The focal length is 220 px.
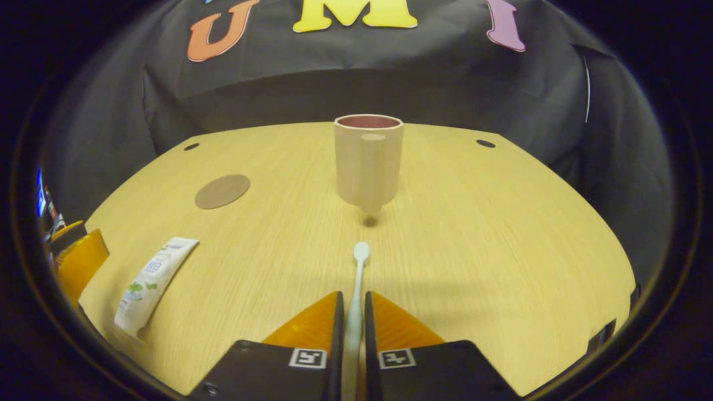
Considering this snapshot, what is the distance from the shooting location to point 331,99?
1.793ft

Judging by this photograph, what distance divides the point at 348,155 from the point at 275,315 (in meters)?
0.179

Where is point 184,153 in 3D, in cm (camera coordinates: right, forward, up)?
(-51.4, 46.4, 16.2)

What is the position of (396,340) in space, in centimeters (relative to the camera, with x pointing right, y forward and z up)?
(1.9, 7.9, -7.5)

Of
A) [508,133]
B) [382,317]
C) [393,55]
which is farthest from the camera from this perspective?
[508,133]

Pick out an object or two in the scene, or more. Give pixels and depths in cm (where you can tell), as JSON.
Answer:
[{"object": "beige cup", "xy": [369, 163], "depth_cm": 18.5}, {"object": "white toothbrush", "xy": [355, 291], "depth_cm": 14.6}, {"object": "tube", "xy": [153, 282]}]

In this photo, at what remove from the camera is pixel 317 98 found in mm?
546

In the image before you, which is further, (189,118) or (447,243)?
(189,118)

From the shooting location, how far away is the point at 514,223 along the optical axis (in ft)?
0.708

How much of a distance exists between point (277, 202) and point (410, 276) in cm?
18.6

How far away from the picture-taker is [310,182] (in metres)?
0.296

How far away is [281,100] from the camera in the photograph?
1.788ft

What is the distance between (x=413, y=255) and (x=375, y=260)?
0.120ft

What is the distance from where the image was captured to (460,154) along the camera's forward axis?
0.395m

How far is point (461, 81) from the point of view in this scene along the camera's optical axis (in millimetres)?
469

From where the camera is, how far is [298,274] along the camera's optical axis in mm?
169

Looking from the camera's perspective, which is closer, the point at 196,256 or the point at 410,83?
the point at 196,256

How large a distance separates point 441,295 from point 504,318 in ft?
0.219
